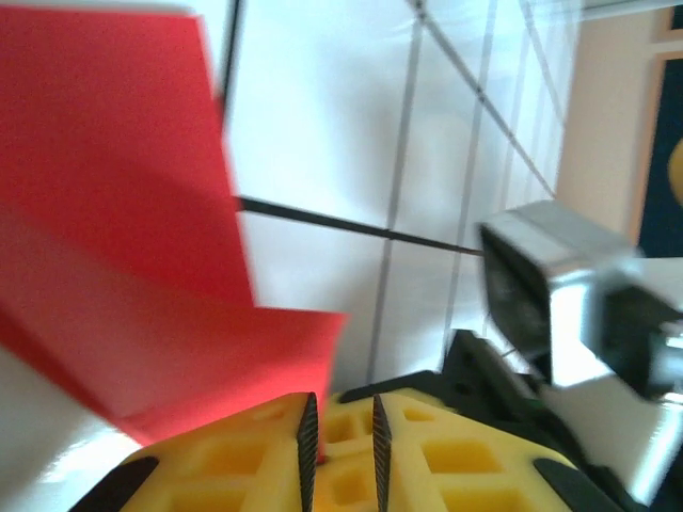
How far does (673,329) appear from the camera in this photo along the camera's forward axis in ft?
0.31

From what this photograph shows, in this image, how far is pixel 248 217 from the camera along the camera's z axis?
0.12 m

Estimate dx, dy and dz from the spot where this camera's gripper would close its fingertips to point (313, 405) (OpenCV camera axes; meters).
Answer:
(-0.007, -0.004, -0.007)

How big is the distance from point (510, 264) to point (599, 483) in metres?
0.07

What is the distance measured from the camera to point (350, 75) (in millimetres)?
148

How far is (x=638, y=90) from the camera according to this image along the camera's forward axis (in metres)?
0.62

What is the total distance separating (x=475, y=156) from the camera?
0.914 ft

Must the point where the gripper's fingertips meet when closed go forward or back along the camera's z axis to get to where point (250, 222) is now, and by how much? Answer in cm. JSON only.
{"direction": "forward", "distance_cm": 2.4}

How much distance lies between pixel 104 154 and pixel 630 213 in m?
0.72

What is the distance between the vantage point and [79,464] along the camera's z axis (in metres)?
0.09

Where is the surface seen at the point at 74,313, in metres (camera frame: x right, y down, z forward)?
(-0.052, 0.011, 0.082)

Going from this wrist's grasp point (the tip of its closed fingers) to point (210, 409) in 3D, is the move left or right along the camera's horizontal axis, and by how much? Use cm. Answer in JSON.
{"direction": "left", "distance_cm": 3.6}

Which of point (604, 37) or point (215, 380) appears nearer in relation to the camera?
point (215, 380)

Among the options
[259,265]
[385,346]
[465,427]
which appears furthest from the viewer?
[385,346]

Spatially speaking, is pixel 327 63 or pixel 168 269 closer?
pixel 168 269

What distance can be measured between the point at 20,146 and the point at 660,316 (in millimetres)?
132

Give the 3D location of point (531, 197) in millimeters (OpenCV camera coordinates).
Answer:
(212, -67, 462)

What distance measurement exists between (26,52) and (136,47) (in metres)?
0.02

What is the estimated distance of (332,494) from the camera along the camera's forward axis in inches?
4.64

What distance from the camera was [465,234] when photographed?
0.28 metres

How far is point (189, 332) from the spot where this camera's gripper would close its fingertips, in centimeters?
4.3

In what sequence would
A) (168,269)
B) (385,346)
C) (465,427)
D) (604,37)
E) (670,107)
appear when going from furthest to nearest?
(604,37) > (670,107) > (385,346) > (168,269) > (465,427)

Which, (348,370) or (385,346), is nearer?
(348,370)

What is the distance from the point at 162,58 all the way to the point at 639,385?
0.14m

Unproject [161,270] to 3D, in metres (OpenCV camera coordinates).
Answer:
(-0.041, 0.003, 0.097)

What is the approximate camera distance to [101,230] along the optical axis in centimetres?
8.5

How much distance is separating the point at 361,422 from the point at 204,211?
0.278ft
